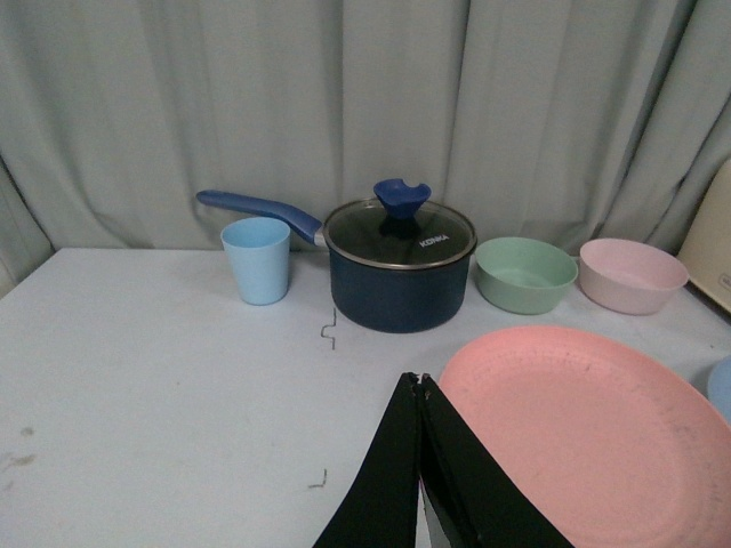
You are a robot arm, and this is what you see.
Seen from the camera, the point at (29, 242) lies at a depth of 582 millimetres.
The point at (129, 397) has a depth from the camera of 416 millimetres.
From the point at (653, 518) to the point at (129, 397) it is 433 millimetres.
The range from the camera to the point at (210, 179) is 561 millimetres.
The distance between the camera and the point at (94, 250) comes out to 640 millimetres.
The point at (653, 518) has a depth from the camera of 313 millimetres.
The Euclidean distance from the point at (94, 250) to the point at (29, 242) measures 77 millimetres.
